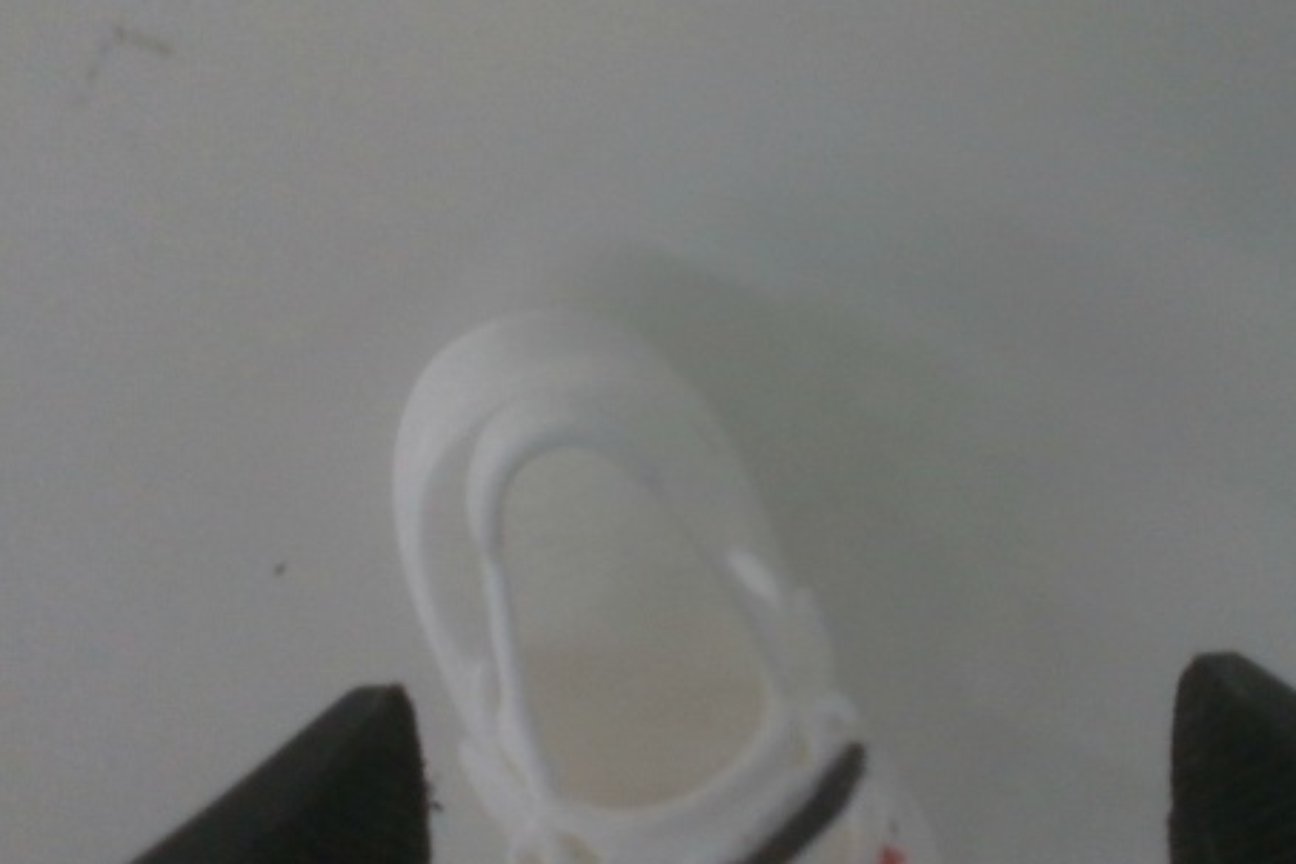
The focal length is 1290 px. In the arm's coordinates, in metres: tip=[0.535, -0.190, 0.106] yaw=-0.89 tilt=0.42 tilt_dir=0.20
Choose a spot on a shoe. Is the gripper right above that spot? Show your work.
Shoe: pixel (633, 668)
Where the gripper would land: (711, 629)
Error right in the picture ≈ -0.012 m
Error up in the picture ≈ -0.005 m
Picture right, in the arm's axes = (cos(yaw), sin(yaw)) = (cos(-0.89), sin(-0.89)) = (0.629, -0.777)
Picture up, in the arm's axes = (-sin(yaw), cos(yaw)) = (0.777, 0.629)
Move = error right × picture right + error up × picture up = -0.012 × (0.629, -0.777) + (-0.005) × (0.777, 0.629) = (-0.011, 0.006) m
Goal = tip + move = (0.535, -0.190) + (-0.011, 0.006) = (0.524, -0.184) m
Length of the move = √((-0.011)² + 0.006²) = 0.013 m
Lined up (within 0.02 m)? 0.013 < 0.02, so yes
